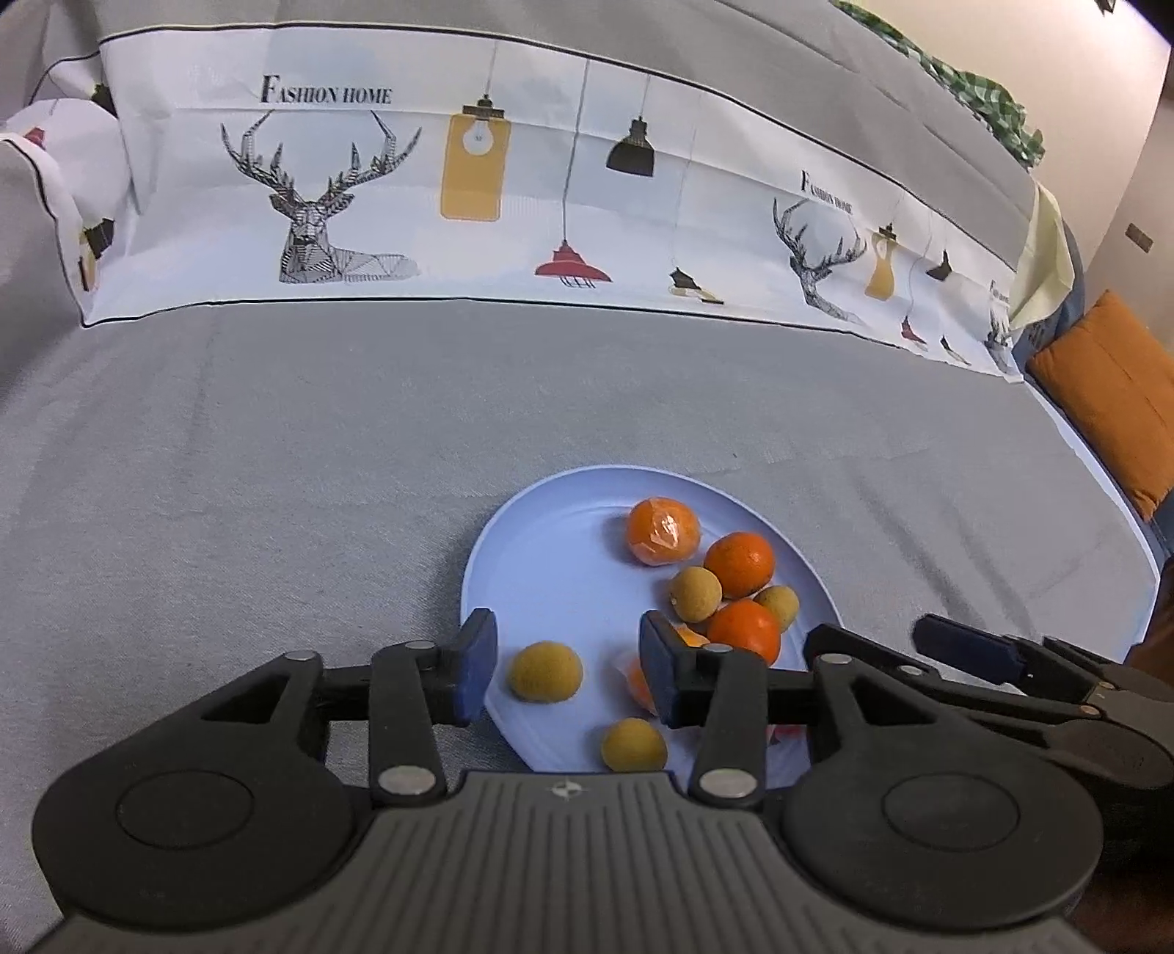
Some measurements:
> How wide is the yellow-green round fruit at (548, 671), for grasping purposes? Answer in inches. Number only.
1.2
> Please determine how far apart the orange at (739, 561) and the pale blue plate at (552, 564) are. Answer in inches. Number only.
3.8
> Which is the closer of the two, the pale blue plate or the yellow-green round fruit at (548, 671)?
yellow-green round fruit
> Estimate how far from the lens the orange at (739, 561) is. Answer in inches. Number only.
10.6
